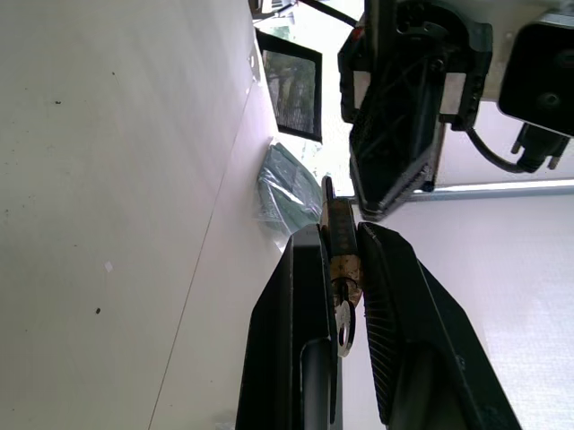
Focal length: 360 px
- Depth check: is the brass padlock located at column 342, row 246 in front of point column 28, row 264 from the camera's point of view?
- Yes
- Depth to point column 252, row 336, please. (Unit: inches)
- 2.5 in
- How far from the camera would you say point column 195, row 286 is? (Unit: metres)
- 0.348 m
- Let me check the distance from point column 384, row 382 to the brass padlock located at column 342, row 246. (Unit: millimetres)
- 33 mm
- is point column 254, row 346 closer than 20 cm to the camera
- Yes
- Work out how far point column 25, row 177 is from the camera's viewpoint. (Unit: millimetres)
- 170 mm
